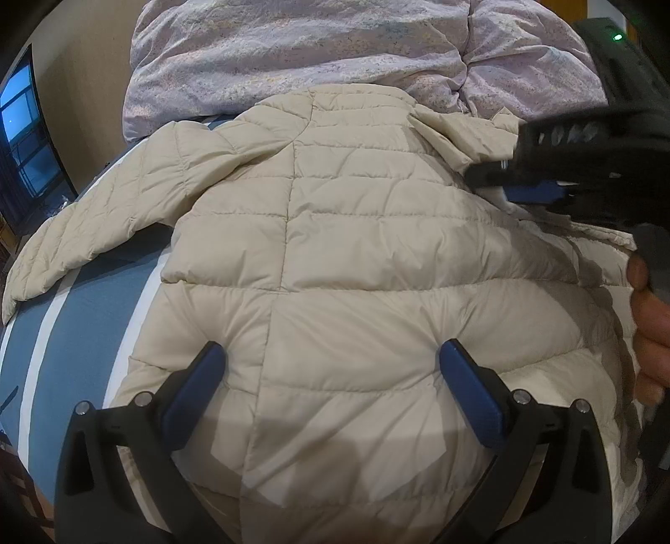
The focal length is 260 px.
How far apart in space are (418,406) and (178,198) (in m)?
0.181

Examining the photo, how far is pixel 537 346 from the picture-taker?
9.3cm

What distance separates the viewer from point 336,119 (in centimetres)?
22.4

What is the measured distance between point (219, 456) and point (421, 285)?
11.6 cm

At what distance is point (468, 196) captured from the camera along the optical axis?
0.499ft

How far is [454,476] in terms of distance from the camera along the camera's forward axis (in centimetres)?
6.8

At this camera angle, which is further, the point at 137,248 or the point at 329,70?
the point at 329,70

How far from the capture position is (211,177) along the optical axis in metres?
0.158

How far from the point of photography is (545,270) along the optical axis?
117 mm

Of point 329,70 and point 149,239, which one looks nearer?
point 149,239

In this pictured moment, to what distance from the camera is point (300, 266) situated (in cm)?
12.2

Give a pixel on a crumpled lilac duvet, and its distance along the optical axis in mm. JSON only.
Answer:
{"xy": [293, 55], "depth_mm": 276}

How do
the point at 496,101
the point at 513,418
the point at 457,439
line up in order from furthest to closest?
the point at 496,101
the point at 457,439
the point at 513,418

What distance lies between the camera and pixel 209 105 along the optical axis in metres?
0.308

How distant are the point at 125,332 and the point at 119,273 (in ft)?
0.187

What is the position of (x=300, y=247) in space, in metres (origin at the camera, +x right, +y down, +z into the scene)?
(-0.017, -0.013, 0.129)

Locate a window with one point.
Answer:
(21, 138)

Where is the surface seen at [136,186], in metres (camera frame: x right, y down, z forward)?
(-0.170, -0.076, 0.167)

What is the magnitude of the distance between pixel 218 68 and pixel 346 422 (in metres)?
0.461
